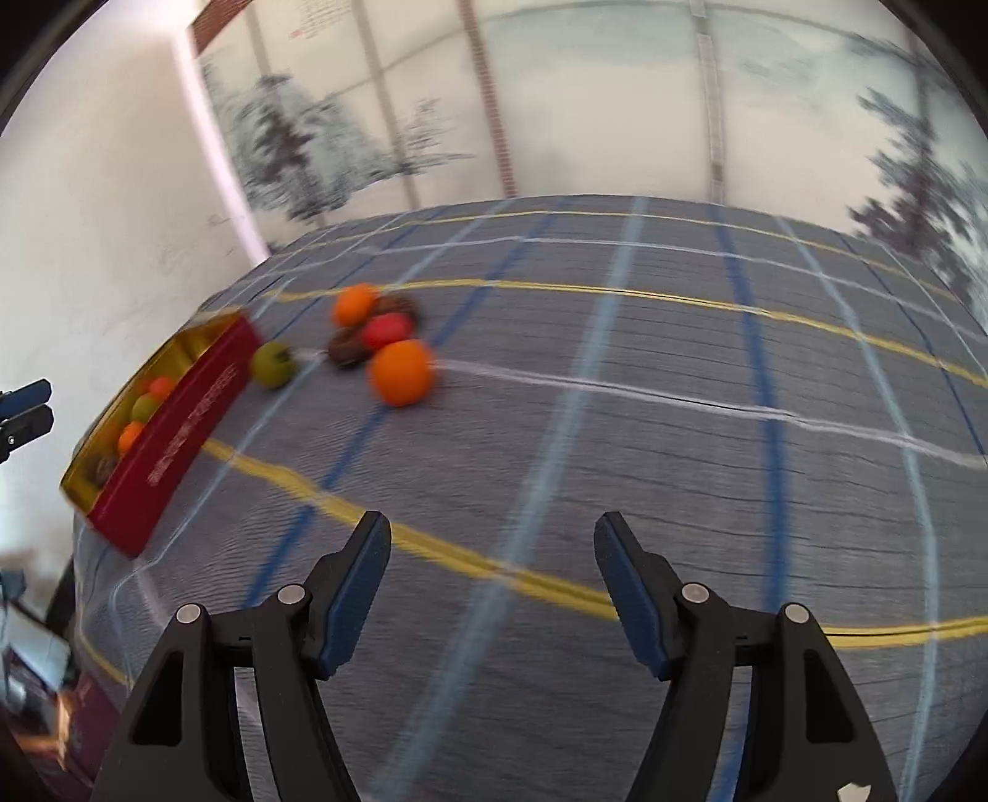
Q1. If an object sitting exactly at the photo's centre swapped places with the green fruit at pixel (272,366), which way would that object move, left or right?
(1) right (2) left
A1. (2) left

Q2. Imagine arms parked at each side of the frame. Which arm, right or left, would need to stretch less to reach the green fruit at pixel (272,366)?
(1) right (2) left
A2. (2) left

